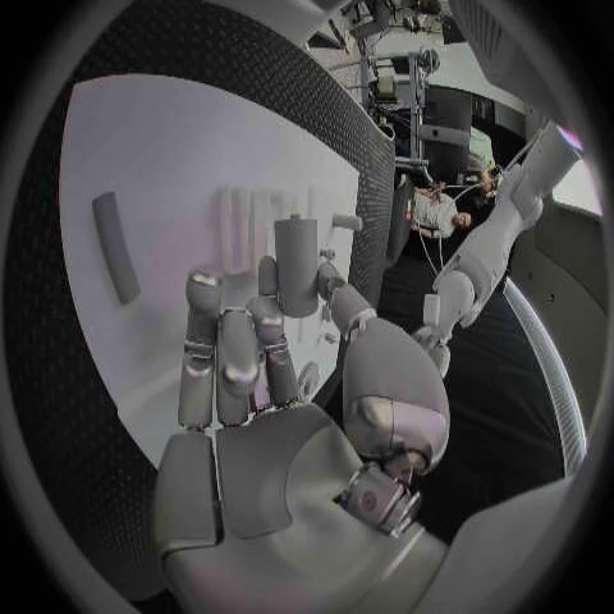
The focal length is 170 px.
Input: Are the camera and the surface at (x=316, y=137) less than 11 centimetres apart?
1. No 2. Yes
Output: 1. No
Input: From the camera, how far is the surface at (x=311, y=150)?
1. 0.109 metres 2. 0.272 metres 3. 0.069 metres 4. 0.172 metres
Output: 4. 0.172 metres
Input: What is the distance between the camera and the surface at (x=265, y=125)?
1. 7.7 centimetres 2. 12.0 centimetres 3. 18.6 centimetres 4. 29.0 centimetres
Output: 2. 12.0 centimetres
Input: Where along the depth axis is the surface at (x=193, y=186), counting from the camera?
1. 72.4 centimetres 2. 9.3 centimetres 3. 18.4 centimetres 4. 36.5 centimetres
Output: 2. 9.3 centimetres
